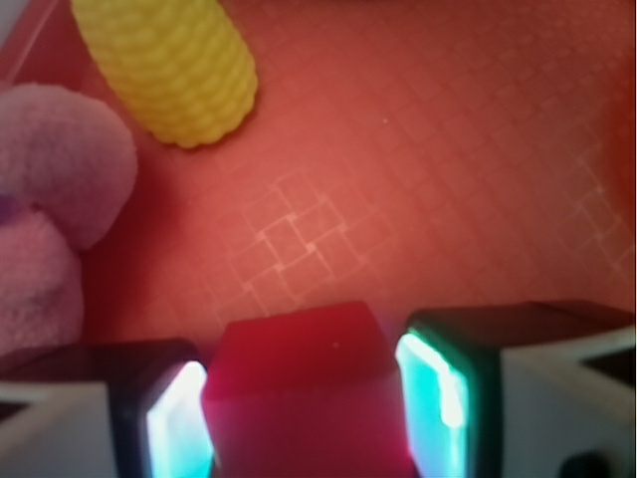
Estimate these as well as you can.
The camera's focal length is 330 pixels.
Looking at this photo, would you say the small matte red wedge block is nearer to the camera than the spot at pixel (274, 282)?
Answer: Yes
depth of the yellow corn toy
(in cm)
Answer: 5.8cm
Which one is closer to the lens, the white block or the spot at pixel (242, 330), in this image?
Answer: No white block in this image
